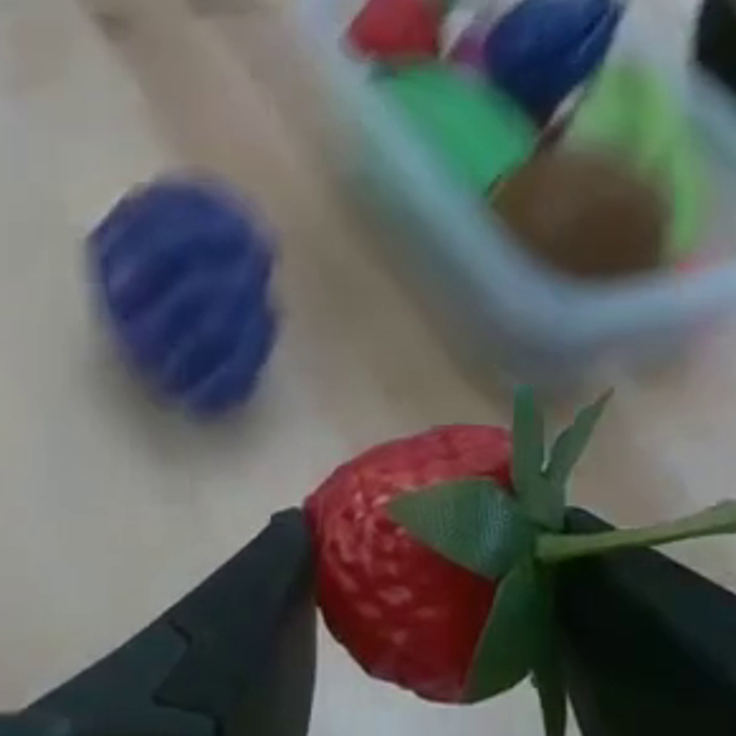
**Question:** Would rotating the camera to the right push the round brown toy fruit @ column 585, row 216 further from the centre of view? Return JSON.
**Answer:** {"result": "no"}

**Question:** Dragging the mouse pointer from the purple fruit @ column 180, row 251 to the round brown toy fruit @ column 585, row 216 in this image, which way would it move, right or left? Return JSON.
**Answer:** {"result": "right"}

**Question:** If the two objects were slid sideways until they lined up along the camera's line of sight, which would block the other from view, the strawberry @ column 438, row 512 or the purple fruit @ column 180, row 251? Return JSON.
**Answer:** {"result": "the strawberry"}

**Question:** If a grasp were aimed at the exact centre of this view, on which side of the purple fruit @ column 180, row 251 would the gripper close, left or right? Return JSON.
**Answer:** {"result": "right"}

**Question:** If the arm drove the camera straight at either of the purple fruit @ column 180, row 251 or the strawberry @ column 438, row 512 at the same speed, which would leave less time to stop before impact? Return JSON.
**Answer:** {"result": "the strawberry"}

